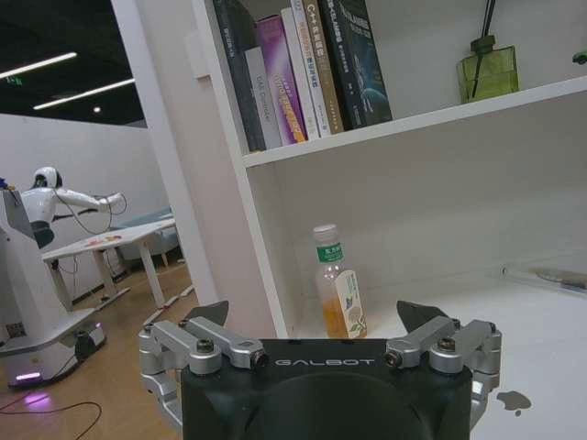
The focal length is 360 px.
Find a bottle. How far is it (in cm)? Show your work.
Pixel: (337, 284)
Edge pixels: (316, 286), (356, 278)
Apparent size = sqrt((356 - 316)^2 + (286 - 278)^2) = 41 px
Actual size ≈ 6.6 cm
Depth = focal length * actual size / apparent size = 360 * 6.6 / 41 = 58.0 cm
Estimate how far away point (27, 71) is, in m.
6.063
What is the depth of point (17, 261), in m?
2.209
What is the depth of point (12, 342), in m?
2.290
